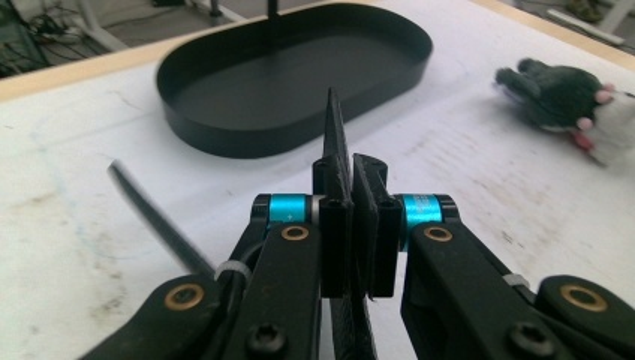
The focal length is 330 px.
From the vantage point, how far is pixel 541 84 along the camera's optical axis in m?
0.296

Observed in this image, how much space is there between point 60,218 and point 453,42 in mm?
455

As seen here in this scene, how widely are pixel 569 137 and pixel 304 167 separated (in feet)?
0.866

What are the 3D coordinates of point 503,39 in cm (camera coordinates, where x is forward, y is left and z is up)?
(44.7, -25.8, 19.4)

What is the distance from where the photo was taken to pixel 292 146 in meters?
0.263

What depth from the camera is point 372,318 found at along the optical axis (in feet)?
0.609

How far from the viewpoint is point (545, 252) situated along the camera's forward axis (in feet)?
0.738

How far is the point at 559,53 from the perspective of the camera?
17.13 inches

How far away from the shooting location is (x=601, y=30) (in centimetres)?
201.9

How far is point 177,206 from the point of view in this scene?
0.733ft

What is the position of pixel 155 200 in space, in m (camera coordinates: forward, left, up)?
(0.225, 0.113, -0.014)

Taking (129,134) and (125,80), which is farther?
(125,80)

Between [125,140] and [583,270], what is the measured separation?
35.0cm

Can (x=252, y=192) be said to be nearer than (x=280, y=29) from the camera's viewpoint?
Yes

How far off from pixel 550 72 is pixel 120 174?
379mm

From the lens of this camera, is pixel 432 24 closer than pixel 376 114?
No

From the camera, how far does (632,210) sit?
26.0 cm
